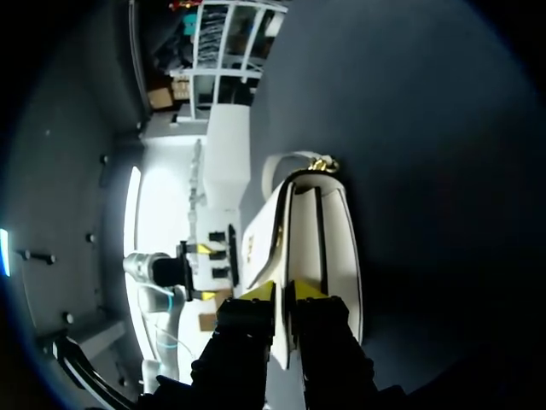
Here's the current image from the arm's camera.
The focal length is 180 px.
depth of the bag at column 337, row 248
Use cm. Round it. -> About 13 cm
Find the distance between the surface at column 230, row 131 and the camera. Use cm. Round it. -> About 54 cm
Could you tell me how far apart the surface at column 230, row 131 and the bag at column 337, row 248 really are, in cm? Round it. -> About 54 cm
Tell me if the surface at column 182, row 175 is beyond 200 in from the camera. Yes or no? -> No
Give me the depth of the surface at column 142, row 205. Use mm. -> About 2542 mm
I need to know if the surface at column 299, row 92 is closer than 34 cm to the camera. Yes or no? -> Yes
